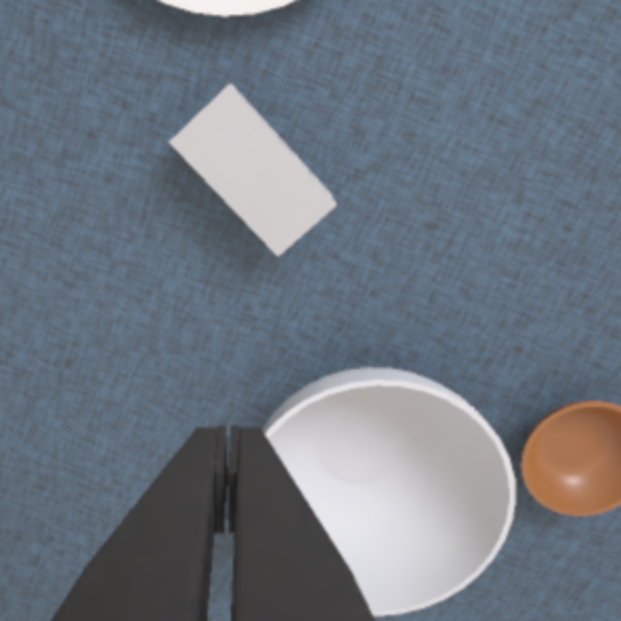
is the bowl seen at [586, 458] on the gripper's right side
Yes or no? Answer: Yes.
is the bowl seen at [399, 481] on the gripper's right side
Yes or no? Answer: Yes.
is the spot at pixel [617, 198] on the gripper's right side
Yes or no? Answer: Yes.
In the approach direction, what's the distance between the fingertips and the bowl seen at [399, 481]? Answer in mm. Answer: Approximately 249 millimetres.
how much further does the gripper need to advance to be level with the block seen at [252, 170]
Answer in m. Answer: Approximately 0.224 metres.
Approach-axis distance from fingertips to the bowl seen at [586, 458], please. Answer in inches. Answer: Approximately 9.8 inches.
